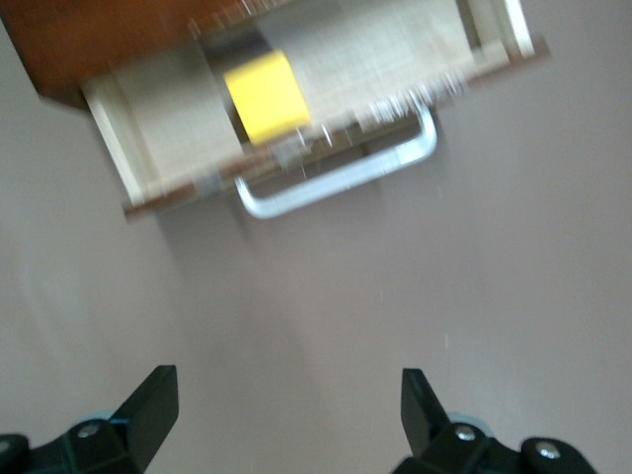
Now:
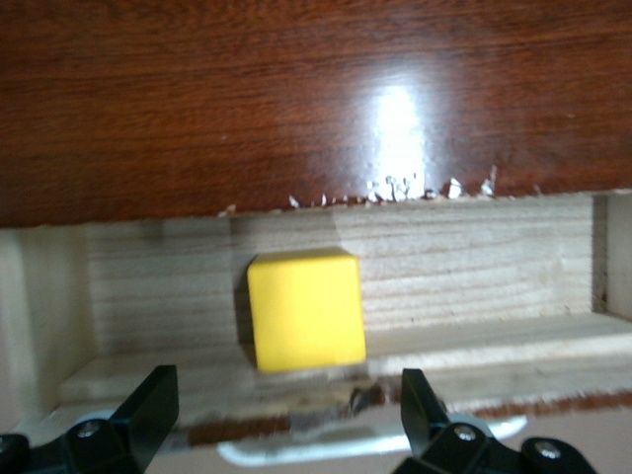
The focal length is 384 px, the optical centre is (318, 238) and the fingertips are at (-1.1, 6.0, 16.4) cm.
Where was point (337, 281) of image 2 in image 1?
[278, 75]
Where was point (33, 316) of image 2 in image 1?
[121, 143]
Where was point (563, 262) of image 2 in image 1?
[439, 28]
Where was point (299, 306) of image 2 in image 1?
[261, 97]
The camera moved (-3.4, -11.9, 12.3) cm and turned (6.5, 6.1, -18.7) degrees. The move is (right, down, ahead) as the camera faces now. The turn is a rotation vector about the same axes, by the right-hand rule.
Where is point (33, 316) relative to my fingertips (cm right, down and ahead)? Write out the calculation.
Match in image 1: (121, 143)
Lens distortion: small
Without the rotation = (121, 143) rotated by (-6.5, -6.1, 18.7) degrees = (110, 118)
Disparity in y = 118 - 316 = -198 px
Pixels from centre = 118 - 238 = -120 px
Depth = (focal length × move down - pixels from centre × move ahead) / disparity = (384 × (-11.9) - (-120) × 12.3) / (-198) = (-4569.6 - (-1476)) / (-198) = -3093.6 / (-198) = 15.6 cm
Right of the camera ≈ -11.8 cm
Down from the camera ≈ 3.2 cm
Offset = (right, down, depth) - fingertips = (-11.8, 3.2, 15.6) - (-1.1, 6.0, 16.4) = (-10.7, -2.8, -0.8) cm
Between the fingers? no
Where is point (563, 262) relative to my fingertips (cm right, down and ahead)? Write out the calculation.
Match in image 1: (439, 28)
Lens distortion: small
Without the rotation = (439, 28) rotated by (-6.5, -6.1, 18.7) degrees = (440, 125)
Disparity in y = 125 - 262 = -137 px
Pixels from centre = 125 - 238 = -113 px
Depth = (focal length × move down - pixels from centre × move ahead) / disparity = (384 × (-11.9) - (-113) × 12.3) / (-137) = (-4569.6 - (-1389.9)) / (-137) = -3179.7 / (-137) = 23.2 cm
Right of the camera ≈ 15.0 cm
Down from the camera ≈ 1.4 cm
Offset = (right, down, depth) - fingertips = (15.0, 1.4, 23.2) - (-1.1, 6.0, 16.4) = (16.1, -4.6, 6.8) cm
Between the fingers? no
